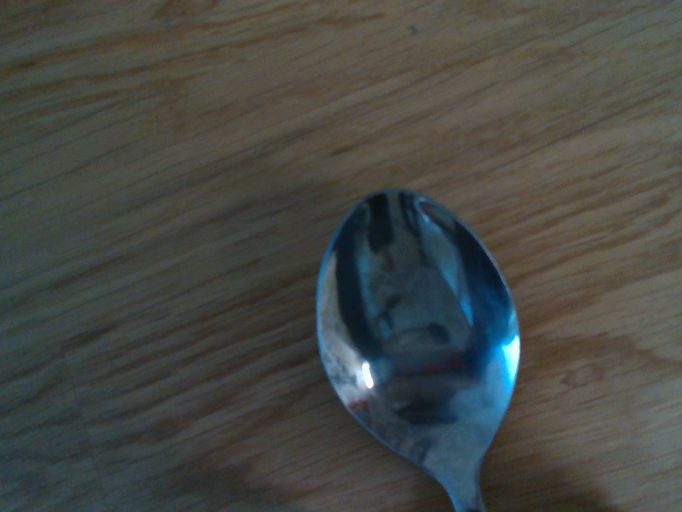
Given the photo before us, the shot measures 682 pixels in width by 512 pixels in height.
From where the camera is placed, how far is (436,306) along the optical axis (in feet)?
0.450

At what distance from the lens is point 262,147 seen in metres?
0.157

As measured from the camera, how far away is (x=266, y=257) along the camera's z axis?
6.09 inches

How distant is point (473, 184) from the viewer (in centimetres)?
15.5

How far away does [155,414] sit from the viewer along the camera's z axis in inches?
6.01

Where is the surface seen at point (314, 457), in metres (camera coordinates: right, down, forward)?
(-0.006, 0.048, 0.151)

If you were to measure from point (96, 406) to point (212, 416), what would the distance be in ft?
0.090

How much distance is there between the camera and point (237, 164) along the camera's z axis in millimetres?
157

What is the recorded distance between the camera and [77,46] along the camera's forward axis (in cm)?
16.0

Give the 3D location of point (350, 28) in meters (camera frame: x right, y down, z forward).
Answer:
(0.002, -0.054, 0.160)

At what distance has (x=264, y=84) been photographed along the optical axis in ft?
0.521

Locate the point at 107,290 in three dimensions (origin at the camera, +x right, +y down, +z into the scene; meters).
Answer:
(-0.056, 0.010, 0.155)

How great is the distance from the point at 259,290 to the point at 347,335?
2.7 cm

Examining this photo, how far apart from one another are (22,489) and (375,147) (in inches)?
4.55

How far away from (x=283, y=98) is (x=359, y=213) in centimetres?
4.0

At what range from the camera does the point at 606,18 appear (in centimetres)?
15.8

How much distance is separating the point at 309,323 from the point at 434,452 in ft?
0.133

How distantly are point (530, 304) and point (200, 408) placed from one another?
8.1 cm
